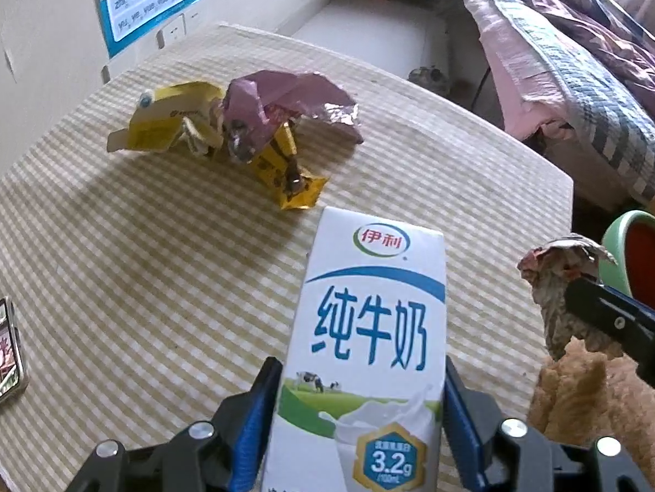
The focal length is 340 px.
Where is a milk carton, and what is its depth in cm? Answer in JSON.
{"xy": [353, 453], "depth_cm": 8.7}
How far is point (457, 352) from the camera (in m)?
0.212
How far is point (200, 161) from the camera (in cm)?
24.3
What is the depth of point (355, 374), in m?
0.099
